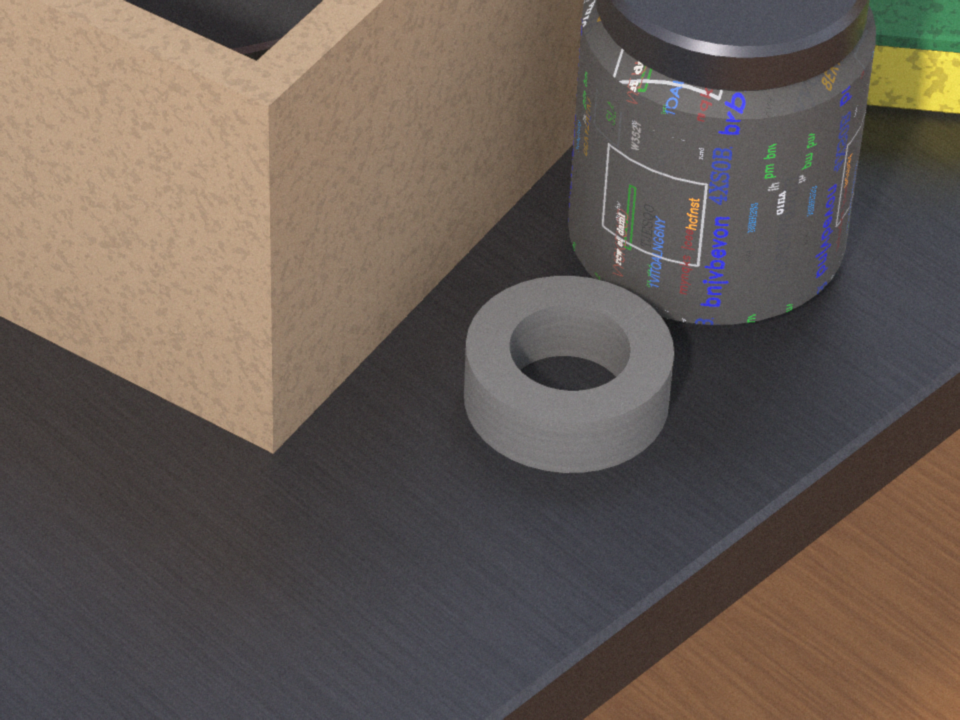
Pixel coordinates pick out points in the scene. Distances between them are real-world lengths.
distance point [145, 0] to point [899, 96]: 0.224 m
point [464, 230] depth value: 0.968 m
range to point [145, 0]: 1.039 m
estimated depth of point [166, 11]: 1.036 m
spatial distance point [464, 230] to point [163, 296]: 0.102 m
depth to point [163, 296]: 0.905 m
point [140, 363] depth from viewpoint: 0.929 m
